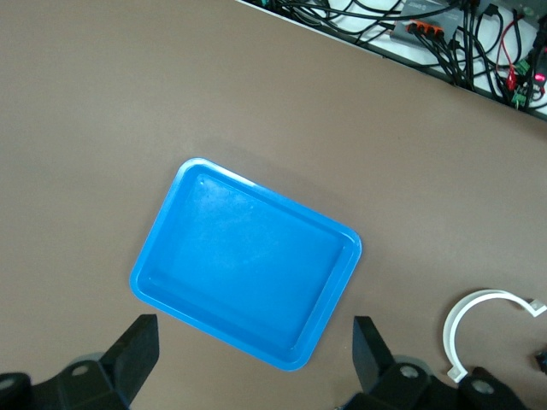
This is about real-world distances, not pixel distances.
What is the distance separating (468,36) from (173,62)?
1.652 feet

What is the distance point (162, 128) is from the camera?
0.58 m

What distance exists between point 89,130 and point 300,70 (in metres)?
0.39

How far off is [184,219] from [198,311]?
0.16 m

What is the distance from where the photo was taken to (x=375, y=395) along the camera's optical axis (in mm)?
87

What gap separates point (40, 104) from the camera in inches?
22.89

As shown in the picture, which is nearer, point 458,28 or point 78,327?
point 458,28

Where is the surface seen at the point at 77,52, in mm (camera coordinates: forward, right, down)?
(577, -350, -275)

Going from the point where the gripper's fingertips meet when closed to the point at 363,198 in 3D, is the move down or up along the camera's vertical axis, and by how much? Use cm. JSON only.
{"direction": "up", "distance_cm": 8.0}

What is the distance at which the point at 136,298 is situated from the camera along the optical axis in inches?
23.16

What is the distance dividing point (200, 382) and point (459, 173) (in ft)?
1.92

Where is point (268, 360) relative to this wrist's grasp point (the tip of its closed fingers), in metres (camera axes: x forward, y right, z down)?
(0.394, -0.002, 0.196)

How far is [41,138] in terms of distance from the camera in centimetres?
58.3

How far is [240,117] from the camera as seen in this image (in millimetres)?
574

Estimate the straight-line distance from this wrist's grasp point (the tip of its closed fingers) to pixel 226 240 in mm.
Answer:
423

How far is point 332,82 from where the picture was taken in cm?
56.9

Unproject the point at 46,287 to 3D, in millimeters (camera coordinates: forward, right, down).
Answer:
(591, -414, 142)

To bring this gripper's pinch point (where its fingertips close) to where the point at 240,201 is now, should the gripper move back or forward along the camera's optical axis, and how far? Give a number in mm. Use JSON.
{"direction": "forward", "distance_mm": 414}

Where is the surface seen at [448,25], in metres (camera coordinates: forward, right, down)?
(0.542, 0.284, -0.303)

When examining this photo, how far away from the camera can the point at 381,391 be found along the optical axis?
92 millimetres

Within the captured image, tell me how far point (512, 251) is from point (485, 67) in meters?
0.32

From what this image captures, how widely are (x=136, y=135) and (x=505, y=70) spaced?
0.65 m

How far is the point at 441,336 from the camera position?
1.898 feet
